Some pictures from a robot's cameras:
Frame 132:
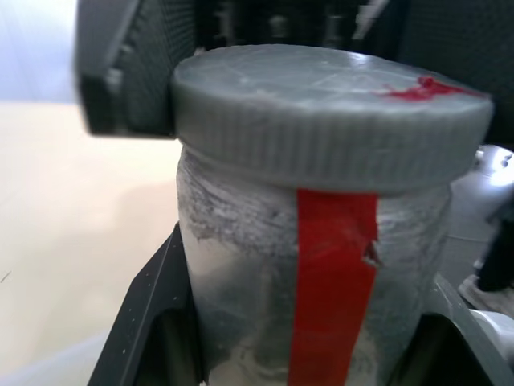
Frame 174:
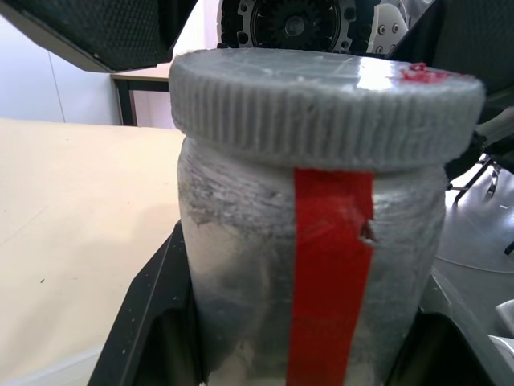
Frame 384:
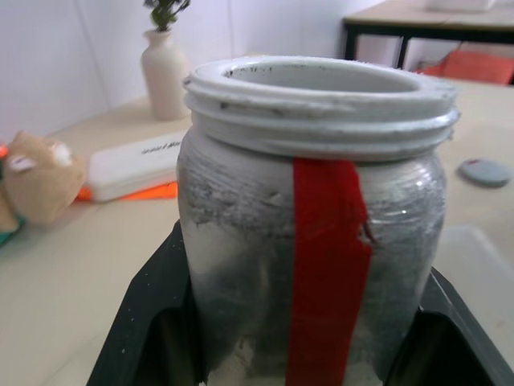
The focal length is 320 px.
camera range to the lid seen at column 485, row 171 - 39.9 cm
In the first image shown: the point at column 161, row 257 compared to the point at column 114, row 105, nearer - the point at column 114, row 105
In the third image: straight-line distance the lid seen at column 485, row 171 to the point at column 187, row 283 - 45.6 cm
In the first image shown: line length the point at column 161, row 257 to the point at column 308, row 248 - 3.2 cm
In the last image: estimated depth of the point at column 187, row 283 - 6.2 cm
